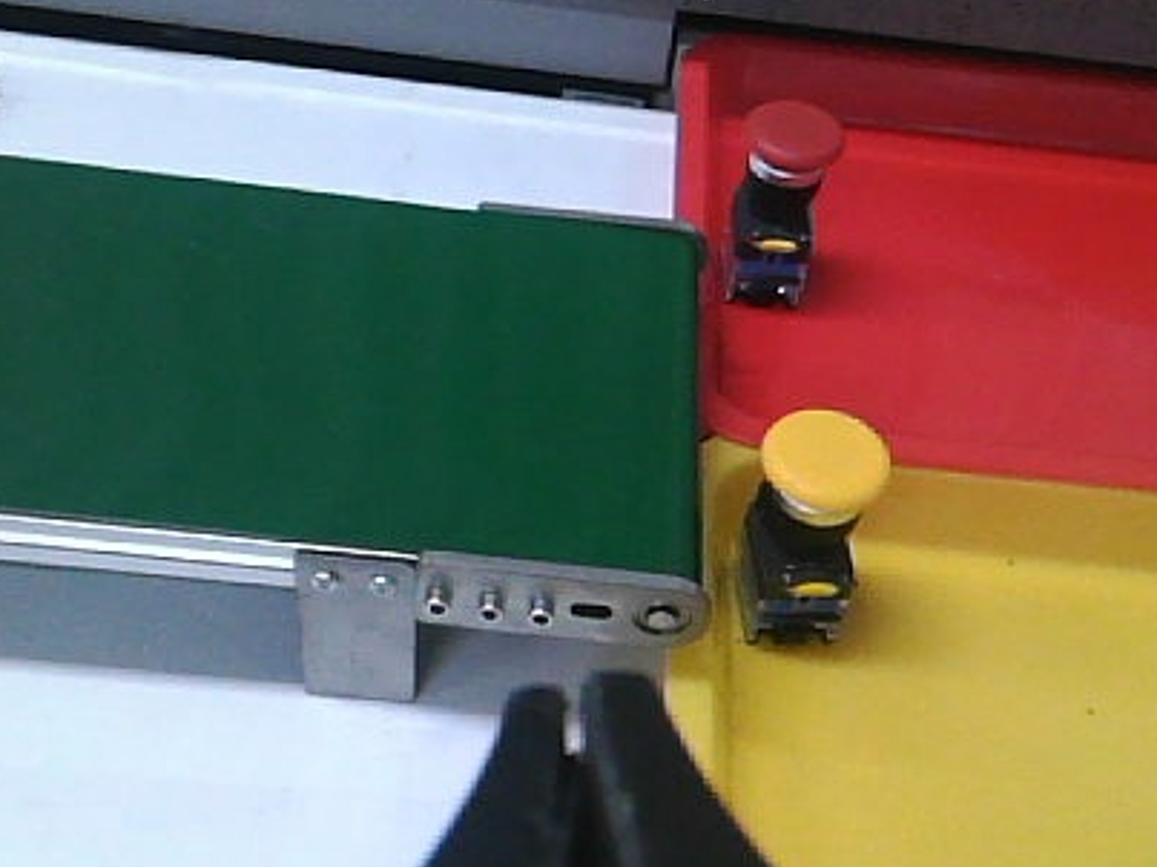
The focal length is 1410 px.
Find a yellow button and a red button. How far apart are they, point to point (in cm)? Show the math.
Yellow button: at (825, 460), depth ~ 40.5 cm
Red button: at (793, 136), depth ~ 51.4 cm
Offset across the image ~ 11.4 cm
Depth offset = 51.4 - 40.5 = 10.9 cm
Distance = sqrt(offset across the image**2 + depth offset**2) = sqrt(11.4**2 + 10.9**2) = 15.8 cm
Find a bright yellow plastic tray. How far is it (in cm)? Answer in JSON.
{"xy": [1132, 776], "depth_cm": 42.7}
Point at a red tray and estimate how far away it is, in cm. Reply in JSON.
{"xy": [1101, 279], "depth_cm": 58.9}
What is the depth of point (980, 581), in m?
0.474
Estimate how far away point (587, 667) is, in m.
0.442
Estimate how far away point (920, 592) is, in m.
0.469
